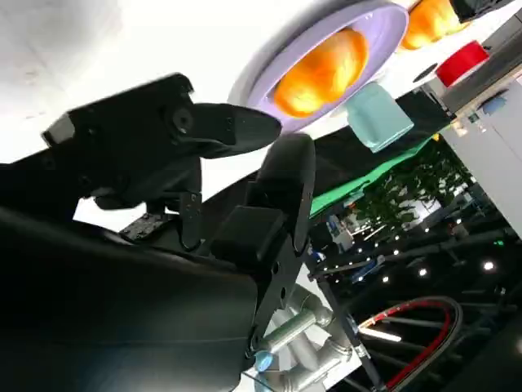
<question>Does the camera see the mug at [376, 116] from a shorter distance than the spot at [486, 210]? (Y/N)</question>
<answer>Y.</answer>
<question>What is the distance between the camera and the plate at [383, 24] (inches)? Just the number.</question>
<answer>12.4</answer>
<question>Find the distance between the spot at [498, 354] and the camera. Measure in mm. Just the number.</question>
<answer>3437</answer>
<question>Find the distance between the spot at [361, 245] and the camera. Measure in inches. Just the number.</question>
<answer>201.9</answer>
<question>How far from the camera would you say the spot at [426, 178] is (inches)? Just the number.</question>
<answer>169.3</answer>
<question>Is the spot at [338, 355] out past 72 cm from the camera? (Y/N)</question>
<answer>Y.</answer>
